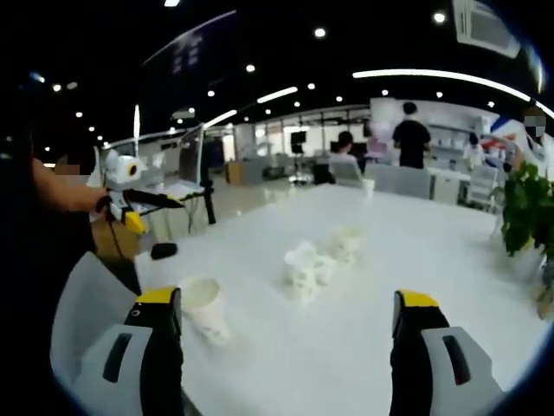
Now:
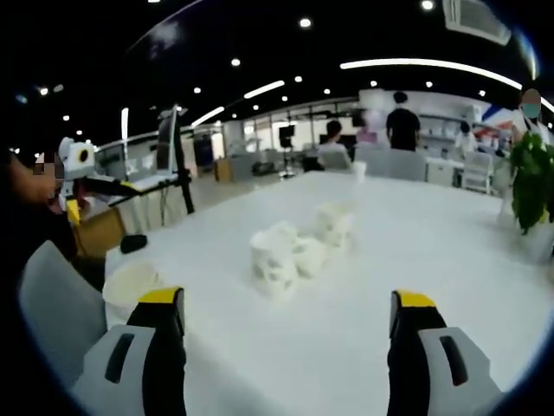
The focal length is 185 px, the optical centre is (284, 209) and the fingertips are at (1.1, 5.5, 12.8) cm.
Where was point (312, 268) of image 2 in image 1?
[327, 278]
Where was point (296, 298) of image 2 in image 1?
[316, 303]
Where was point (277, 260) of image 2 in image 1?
[303, 273]
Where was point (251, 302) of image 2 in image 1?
[280, 305]
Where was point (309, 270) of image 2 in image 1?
[324, 280]
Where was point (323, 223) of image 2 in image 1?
[335, 242]
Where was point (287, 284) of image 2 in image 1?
[310, 291]
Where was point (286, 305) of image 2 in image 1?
[308, 309]
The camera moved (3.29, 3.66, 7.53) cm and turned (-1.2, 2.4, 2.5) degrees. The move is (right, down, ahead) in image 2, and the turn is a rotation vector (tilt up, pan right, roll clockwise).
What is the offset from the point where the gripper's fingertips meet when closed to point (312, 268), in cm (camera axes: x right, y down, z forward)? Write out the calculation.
Same point in image 1: (327, 278)
Lens distortion: small
Without the rotation = (327, 278) rotated by (1.2, -2.4, -2.5) degrees = (321, 271)
Parallax in x = 321 - 312 = 9 px, too small to triangulate
Depth ≈ 27.5 cm
Right of the camera ≈ 4.4 cm
Down from the camera ≈ 9.1 cm
Offset = (right, down, depth) - fingertips = (4.4, 9.1, 27.5) - (1.1, 5.5, 12.8) = (3.3, 3.6, 14.7) cm
Between the fingers? no
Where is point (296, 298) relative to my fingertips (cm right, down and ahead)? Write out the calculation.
Same point in image 1: (316, 303)
Lens distortion: too large to triangulate
Depth ≈ 22.2 cm
Right of the camera ≈ 1.6 cm
Down from the camera ≈ 11.7 cm
Offset = (right, down, depth) - fingertips = (1.6, 11.7, 22.2) - (1.1, 5.5, 12.8) = (0.5, 6.2, 9.4) cm
Between the fingers? no
